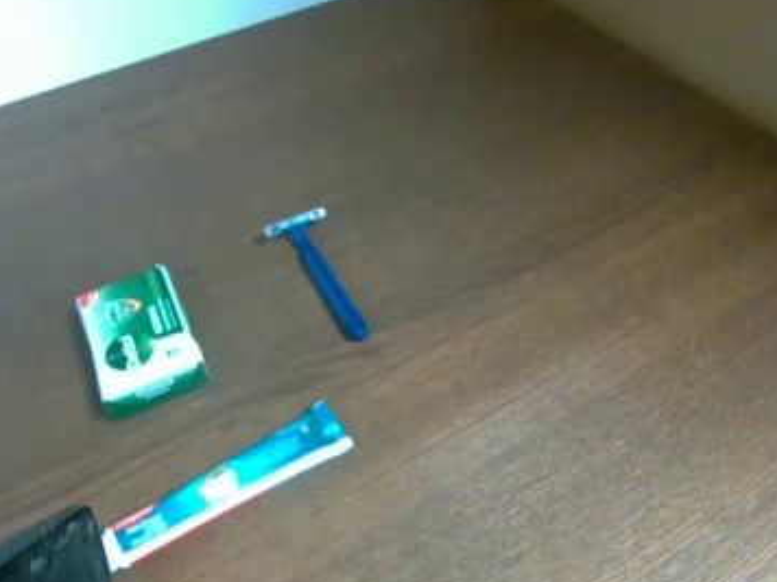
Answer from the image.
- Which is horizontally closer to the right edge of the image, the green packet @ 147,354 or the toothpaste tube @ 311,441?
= the toothpaste tube
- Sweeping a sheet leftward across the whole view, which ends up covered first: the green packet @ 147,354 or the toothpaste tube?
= the toothpaste tube
